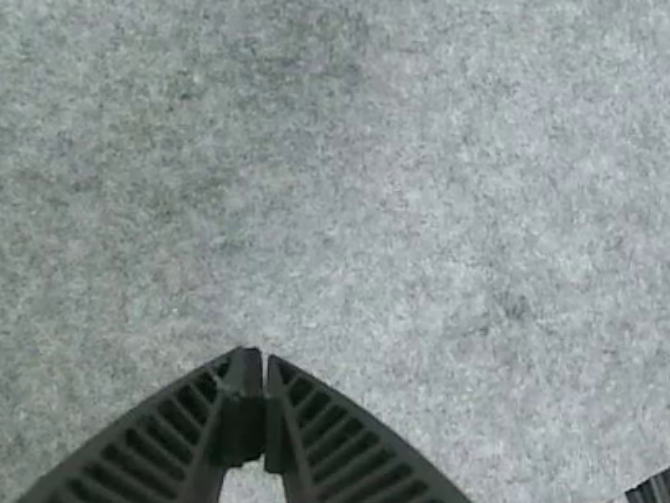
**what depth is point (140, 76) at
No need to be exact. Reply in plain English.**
It's roughly 290 millimeters from the lens.

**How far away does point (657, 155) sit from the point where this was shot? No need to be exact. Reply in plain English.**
About 375 millimeters from the camera.

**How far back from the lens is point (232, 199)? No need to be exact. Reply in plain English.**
It's roughly 300 millimeters from the lens.

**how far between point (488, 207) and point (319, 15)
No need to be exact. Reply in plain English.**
It's about 114 millimeters.

